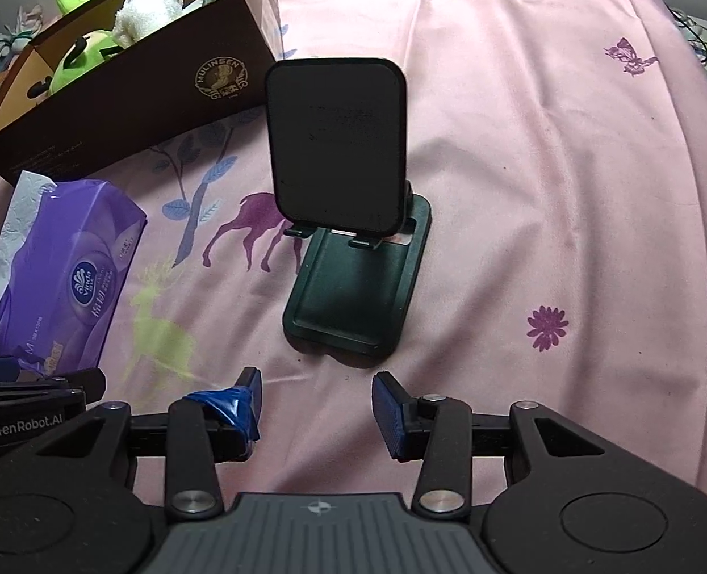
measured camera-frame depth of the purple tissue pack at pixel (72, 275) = 24.3cm
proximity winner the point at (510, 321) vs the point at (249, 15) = the point at (510, 321)
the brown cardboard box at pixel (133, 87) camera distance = 28.3cm
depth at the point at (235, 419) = 9.6cm
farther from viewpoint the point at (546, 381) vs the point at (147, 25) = the point at (147, 25)
